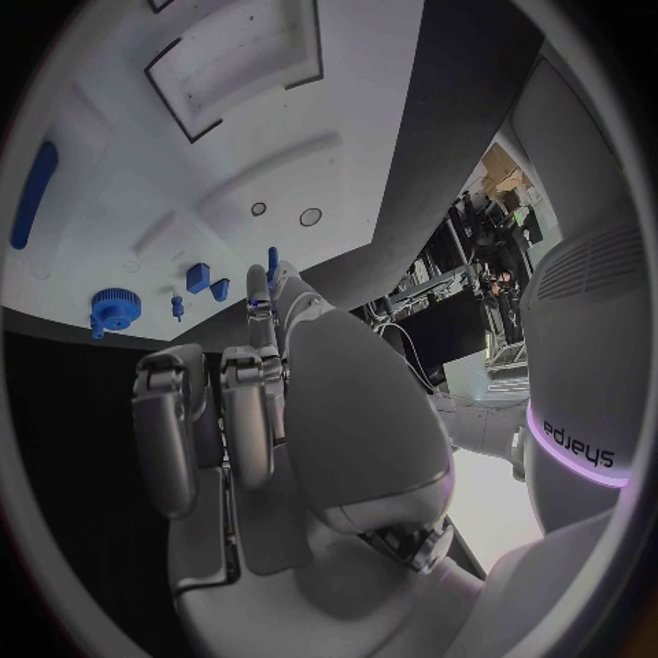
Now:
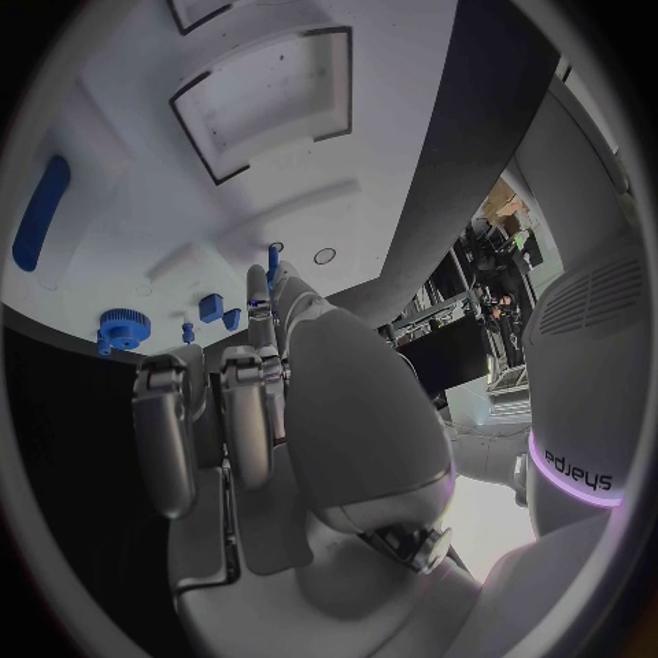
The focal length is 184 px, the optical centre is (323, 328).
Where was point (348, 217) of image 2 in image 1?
[333, 174]
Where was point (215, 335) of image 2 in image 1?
[205, 310]
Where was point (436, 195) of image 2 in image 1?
[426, 153]
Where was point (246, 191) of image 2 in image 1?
[224, 150]
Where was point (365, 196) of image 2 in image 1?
[348, 151]
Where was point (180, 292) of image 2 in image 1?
[166, 264]
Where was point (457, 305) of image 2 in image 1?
[455, 278]
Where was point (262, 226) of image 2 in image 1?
[244, 186]
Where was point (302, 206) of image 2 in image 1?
[282, 163]
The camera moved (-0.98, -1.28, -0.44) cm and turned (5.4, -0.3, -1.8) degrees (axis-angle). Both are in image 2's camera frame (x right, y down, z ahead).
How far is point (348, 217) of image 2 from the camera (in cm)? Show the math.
Same point in image 1: (333, 174)
Lens distortion: too large to triangulate
Depth ~ 14.4 cm
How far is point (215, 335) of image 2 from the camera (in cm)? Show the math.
Same point in image 1: (205, 310)
Lens distortion: too large to triangulate
Depth ~ 25.5 cm
